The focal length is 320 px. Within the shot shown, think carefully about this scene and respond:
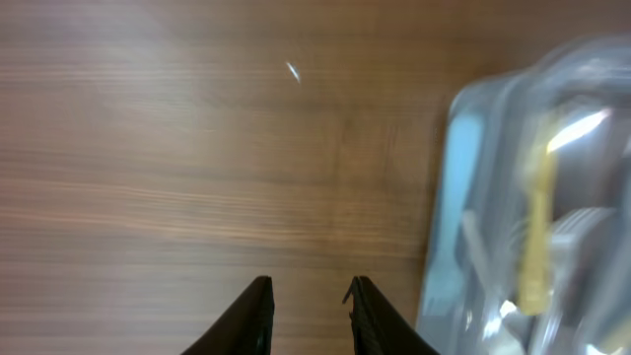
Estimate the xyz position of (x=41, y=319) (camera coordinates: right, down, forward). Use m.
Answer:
(-0.215, 0.111, 0.249)

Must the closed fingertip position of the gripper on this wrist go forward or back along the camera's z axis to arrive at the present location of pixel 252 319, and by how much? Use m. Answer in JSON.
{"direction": "back", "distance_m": 0.027}

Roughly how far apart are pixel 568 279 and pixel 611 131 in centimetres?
11.5

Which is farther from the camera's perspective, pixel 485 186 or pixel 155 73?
pixel 485 186

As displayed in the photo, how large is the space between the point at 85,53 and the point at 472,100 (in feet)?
0.82

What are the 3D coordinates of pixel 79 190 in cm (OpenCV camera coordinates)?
(-16.7, 0.9, 22.3)

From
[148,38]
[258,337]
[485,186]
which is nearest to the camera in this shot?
[258,337]

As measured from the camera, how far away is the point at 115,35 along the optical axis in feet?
0.65

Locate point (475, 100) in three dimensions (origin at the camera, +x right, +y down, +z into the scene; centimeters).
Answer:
(10.6, -5.2, 21.1)

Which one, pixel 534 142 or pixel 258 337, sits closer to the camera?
pixel 258 337

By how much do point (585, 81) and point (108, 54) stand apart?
1.011 ft

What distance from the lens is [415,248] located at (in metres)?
0.24

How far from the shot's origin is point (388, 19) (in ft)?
0.65

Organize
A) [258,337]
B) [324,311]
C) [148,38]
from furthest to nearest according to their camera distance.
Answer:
1. [324,311]
2. [148,38]
3. [258,337]

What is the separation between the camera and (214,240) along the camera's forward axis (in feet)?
0.77

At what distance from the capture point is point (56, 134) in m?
0.21

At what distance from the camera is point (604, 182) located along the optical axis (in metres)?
0.23

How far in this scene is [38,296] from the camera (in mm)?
244

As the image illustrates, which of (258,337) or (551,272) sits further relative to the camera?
(551,272)

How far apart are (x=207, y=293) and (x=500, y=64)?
26.2 centimetres

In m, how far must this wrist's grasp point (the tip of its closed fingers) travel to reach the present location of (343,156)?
0.14

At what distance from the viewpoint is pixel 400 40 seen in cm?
20.1

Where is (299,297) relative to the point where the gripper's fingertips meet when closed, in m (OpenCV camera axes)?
(-0.012, 0.059, 0.152)

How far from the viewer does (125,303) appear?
0.25m

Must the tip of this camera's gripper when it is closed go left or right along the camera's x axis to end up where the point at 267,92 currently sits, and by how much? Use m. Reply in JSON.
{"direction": "left", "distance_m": 0.031}

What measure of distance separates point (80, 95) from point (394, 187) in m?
0.22

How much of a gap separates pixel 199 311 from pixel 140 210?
3.56 inches
